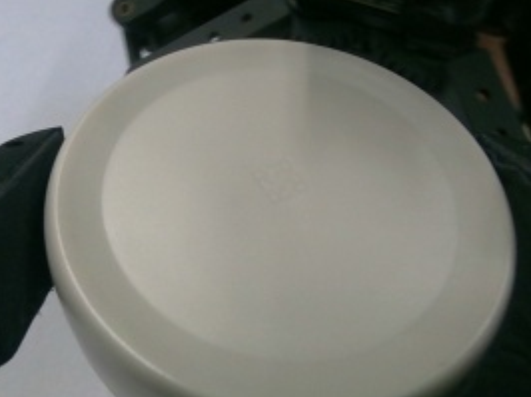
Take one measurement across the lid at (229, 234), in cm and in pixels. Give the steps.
Physical span ≈ 8.1 cm
Edge pixels: (46, 234), (512, 234)
Apparent span = 512 − 46 = 466 px
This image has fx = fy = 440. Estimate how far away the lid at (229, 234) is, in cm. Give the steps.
Depth = focal length × physical span / apparent span = 440 × 8.1 / 466 = 7.6 cm
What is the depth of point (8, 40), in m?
0.325
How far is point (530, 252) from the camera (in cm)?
8.0
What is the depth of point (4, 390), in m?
0.198
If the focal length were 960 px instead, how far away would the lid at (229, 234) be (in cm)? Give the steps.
Depth = focal length × physical span / apparent span = 960 × 8.1 / 466 = 16.7 cm
